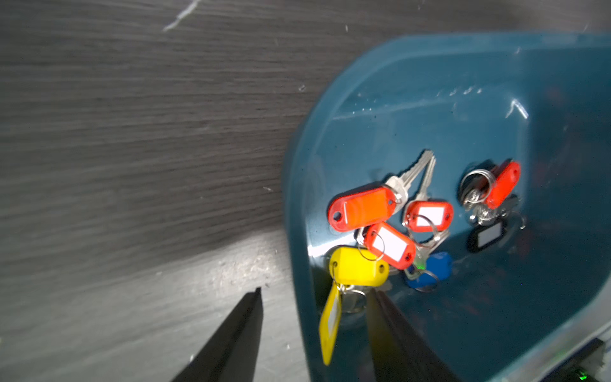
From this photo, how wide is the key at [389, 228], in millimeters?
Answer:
Roughly 21mm.
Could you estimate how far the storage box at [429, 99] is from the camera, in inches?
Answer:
Roughly 5.7in.
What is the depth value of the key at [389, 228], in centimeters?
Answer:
Roughly 14.5cm.
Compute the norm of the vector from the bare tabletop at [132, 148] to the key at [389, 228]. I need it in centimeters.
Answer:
Roughly 15.0cm.
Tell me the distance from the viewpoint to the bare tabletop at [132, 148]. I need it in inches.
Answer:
Roughly 3.8in.
